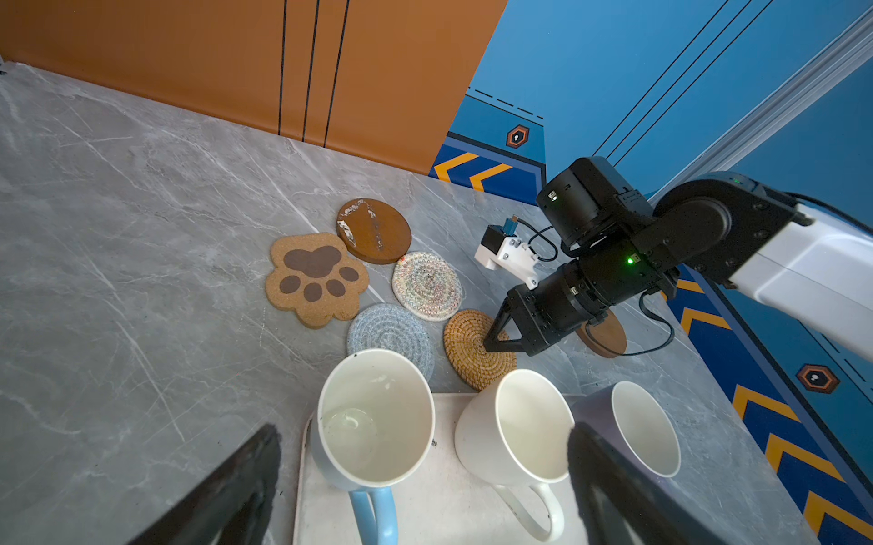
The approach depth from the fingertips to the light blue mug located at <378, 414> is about 5.3in.
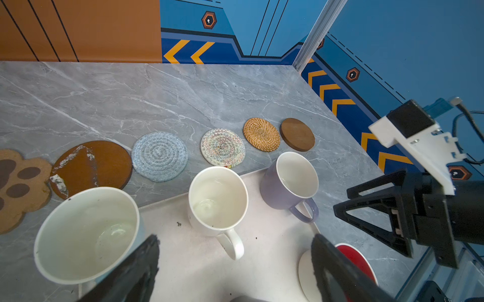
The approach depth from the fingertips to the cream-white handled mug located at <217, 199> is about 6.9in.
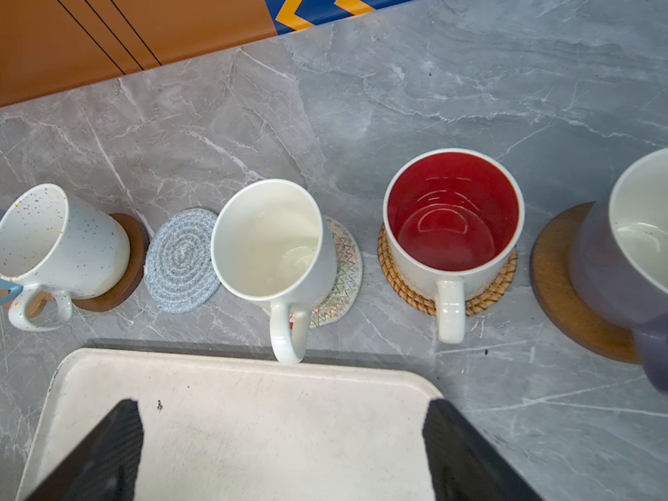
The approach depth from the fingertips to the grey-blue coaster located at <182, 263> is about 10.2in.
